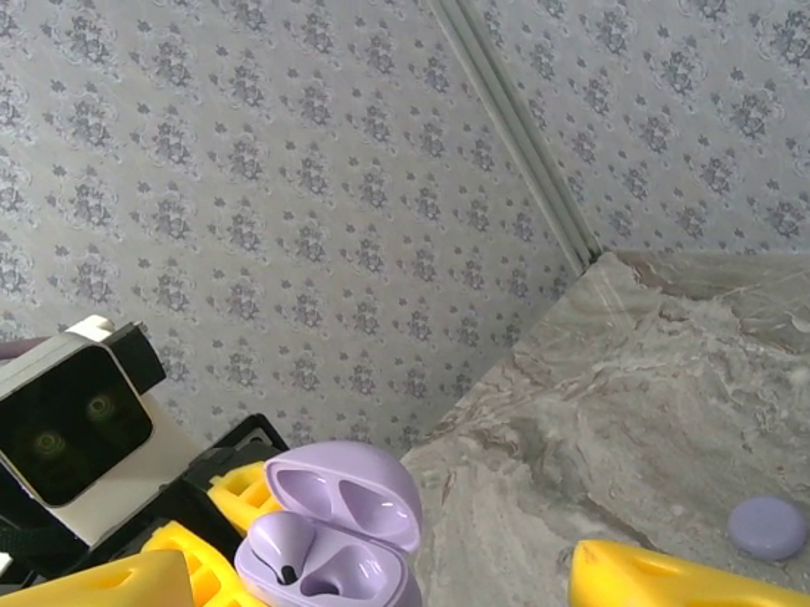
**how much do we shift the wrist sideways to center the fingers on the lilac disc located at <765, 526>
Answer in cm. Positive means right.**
28.8

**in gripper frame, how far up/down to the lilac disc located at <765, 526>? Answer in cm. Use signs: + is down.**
22.1

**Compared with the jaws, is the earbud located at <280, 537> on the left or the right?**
left

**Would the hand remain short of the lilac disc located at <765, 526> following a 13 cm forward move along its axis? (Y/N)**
Y

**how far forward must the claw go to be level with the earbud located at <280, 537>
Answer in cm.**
3.3

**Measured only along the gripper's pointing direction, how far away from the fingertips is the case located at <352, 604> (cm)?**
2.0

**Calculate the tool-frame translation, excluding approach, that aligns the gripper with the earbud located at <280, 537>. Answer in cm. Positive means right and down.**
-2.2, 2.3

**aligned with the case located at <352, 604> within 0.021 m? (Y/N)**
N

